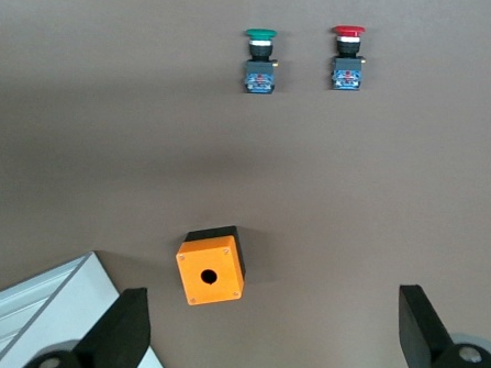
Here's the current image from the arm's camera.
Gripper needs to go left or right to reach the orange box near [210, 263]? left
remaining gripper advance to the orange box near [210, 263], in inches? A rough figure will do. 15 inches
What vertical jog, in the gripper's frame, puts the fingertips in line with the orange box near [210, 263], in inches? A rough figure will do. 6 inches down
